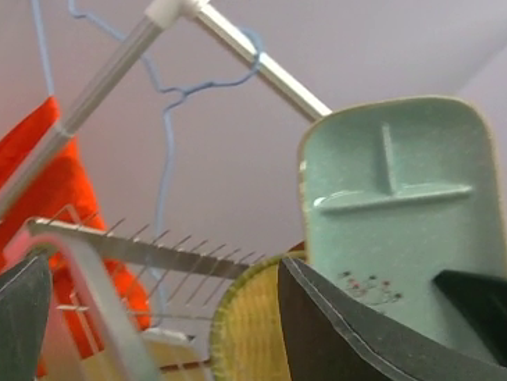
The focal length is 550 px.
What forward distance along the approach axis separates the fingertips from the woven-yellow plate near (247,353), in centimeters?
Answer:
14.4 centimeters
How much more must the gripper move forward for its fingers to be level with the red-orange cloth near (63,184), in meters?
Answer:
0.295 meters
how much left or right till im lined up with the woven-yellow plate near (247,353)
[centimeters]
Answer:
Right by 6.7 centimeters
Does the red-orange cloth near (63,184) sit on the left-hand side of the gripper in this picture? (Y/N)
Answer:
Y
